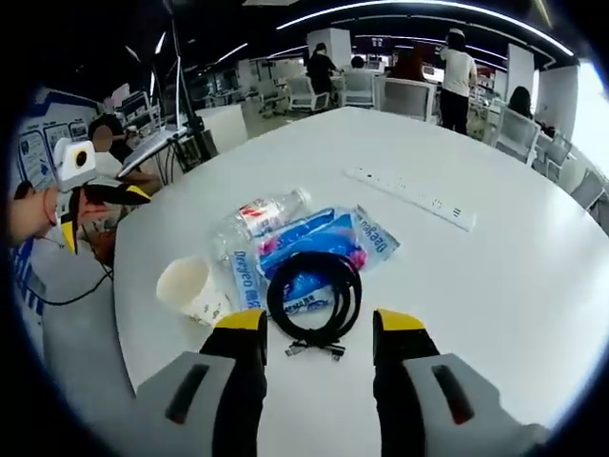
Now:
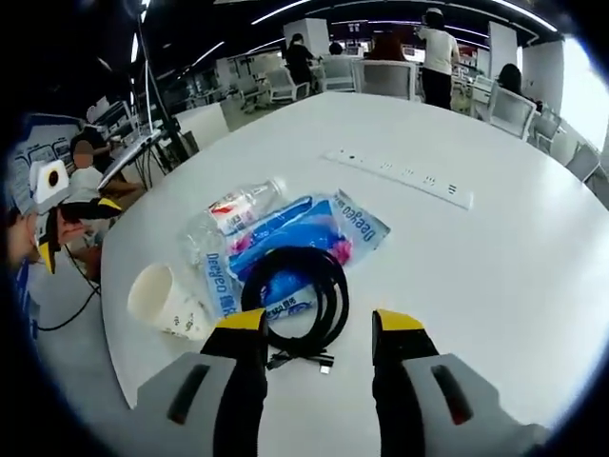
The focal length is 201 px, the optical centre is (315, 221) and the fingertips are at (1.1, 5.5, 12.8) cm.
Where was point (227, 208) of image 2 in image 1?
[258, 213]
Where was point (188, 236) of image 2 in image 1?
[219, 234]
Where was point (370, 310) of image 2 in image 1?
[371, 309]
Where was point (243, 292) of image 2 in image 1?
[269, 288]
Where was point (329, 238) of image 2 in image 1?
[348, 247]
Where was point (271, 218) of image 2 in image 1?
[297, 225]
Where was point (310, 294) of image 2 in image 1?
[328, 293]
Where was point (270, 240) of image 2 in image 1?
[296, 244]
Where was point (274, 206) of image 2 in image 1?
[299, 214]
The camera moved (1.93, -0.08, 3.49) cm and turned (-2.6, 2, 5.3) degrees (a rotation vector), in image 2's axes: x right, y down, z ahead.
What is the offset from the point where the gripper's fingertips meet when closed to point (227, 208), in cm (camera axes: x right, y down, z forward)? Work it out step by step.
Same point in image 1: (258, 213)
Lens distortion: too large to triangulate
Depth by eye ≈ 24.1 cm
Right of the camera ≈ -11.3 cm
Down from the camera ≈ -1.6 cm
Offset = (right, down, depth) − fingertips = (-11.3, -1.6, 24.1) − (1.1, 5.5, 12.8) = (-12.4, -7.1, 11.3) cm
Between the fingers? no
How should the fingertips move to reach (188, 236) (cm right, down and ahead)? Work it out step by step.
Same point in image 1: (219, 234)
Lens distortion: too large to triangulate
Depth by eye ≈ 22.8 cm
Right of the camera ≈ -16.9 cm
Down from the camera ≈ 2.0 cm
Offset = (right, down, depth) − fingertips = (-16.9, 2.0, 22.8) − (1.1, 5.5, 12.8) = (-18.0, -3.5, 10.0) cm
Between the fingers? no
